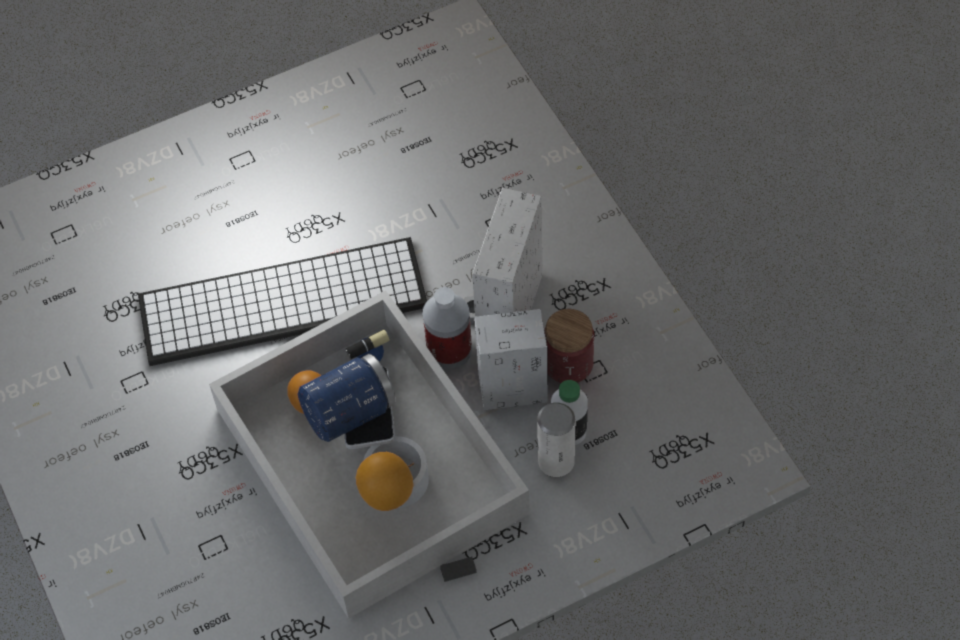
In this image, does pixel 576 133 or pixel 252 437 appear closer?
pixel 252 437

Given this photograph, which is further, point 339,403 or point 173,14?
point 173,14

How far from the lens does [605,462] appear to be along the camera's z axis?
271.3 cm

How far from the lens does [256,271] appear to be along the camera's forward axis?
2.90 m

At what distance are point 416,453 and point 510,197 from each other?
397 millimetres

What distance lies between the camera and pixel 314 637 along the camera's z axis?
101.68 inches

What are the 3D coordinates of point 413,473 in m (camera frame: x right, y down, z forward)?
(-0.097, 0.224, 2.711)

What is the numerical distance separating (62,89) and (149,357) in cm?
134.8

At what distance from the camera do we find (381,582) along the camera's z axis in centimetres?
256.6

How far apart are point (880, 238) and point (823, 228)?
0.373 ft

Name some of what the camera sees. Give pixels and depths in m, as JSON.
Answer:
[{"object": "block", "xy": [458, 569], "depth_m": 2.618}, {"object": "jar", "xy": [346, 397], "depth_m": 2.637}]

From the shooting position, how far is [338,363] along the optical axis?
9.237ft

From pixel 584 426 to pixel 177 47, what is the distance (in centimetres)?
173.0

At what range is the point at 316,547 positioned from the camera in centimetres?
257.4

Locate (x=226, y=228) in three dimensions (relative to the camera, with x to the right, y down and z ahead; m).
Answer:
(-0.404, -0.146, 2.961)

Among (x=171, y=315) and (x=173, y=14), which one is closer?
(x=171, y=315)

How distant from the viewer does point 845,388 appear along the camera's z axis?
3.52m

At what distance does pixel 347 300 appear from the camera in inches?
112.56
